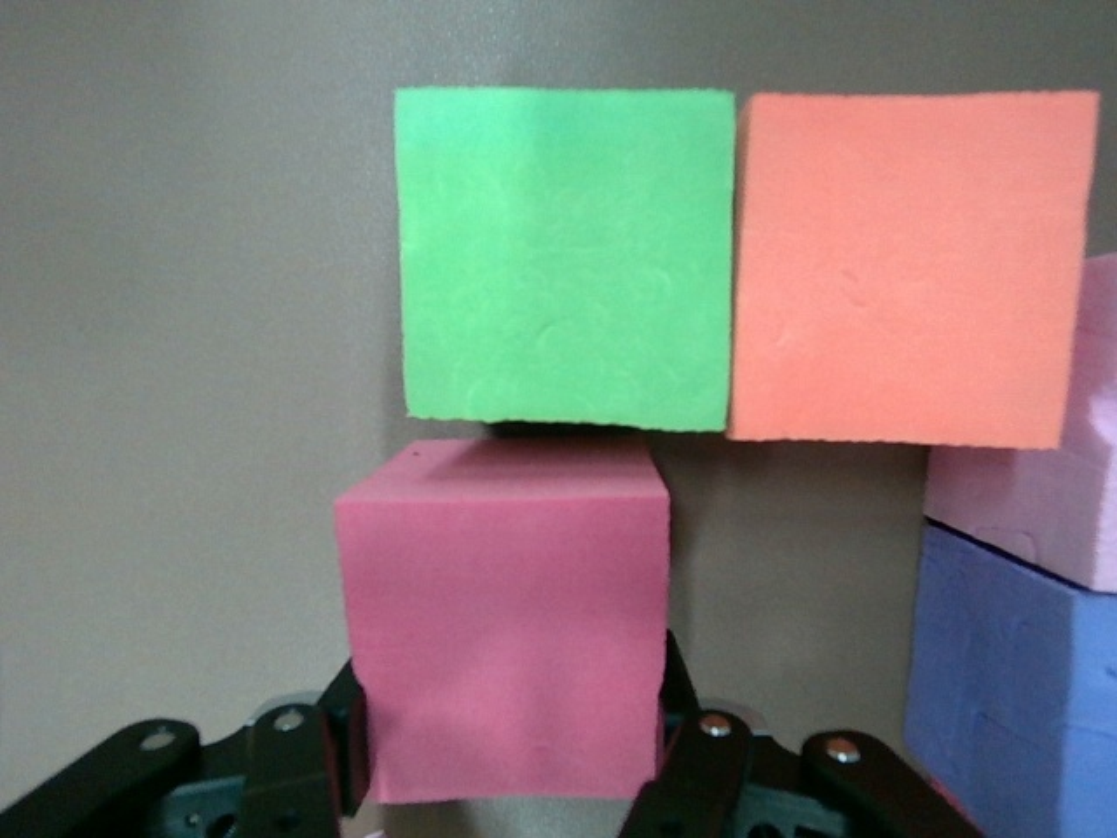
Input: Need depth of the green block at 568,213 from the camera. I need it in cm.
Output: About 11.7 centimeters.
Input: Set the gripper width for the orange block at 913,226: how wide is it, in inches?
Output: 2.3 inches wide.
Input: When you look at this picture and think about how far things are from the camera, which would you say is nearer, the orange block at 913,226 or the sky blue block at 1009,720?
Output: The orange block is nearer the lens.
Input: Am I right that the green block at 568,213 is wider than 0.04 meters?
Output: yep
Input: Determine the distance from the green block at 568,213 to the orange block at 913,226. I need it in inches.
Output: Around 2.3 inches.
